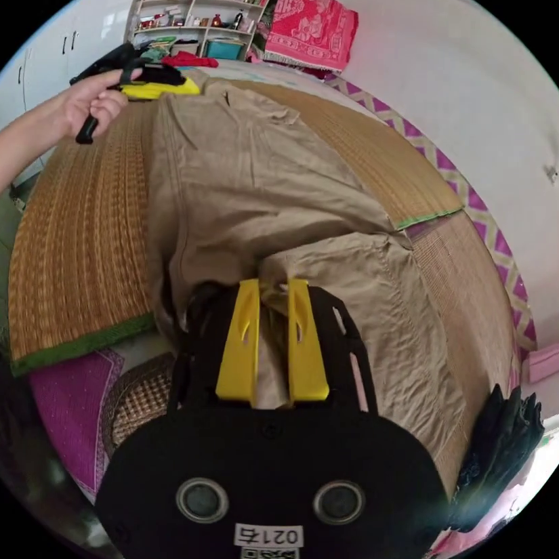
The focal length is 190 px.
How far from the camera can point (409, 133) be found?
117.2 centimetres

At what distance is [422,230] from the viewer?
1.685 feet

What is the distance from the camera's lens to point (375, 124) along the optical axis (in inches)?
38.85

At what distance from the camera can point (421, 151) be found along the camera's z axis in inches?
45.86

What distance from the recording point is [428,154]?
44.46 inches
